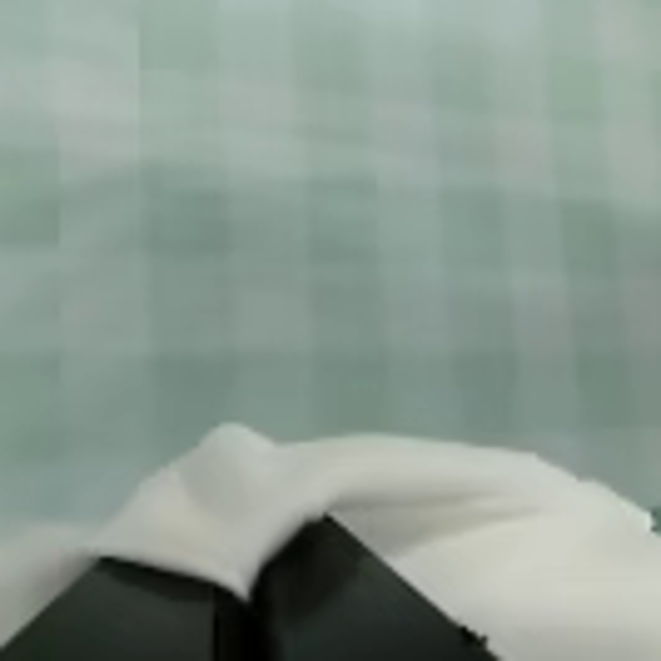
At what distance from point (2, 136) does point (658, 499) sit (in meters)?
0.375

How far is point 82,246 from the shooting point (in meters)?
0.467

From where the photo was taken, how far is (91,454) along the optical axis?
17.92 inches

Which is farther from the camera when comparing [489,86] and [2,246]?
[489,86]

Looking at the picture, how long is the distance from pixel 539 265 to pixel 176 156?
0.203m

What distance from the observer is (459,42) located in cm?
59.6

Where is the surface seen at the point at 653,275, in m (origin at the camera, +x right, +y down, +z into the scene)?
(0.172, -0.029, 0.648)

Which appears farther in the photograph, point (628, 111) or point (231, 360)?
point (628, 111)

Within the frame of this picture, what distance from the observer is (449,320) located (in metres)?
0.567

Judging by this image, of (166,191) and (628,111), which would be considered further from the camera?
(628,111)

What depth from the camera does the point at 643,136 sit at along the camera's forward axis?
660 mm

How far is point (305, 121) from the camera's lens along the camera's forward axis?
0.536m

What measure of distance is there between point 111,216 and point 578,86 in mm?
284

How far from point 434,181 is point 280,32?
0.336 feet

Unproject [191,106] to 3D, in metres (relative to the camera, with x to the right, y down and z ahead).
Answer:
(-0.059, -0.095, 0.504)

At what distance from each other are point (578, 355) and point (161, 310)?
9.10 inches

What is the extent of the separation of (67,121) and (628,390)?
1.052 ft

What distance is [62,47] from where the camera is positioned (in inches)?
18.73

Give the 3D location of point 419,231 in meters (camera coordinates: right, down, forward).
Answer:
(0.042, -0.047, 0.563)

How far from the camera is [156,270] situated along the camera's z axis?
484 mm

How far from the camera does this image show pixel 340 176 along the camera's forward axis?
0.542 metres
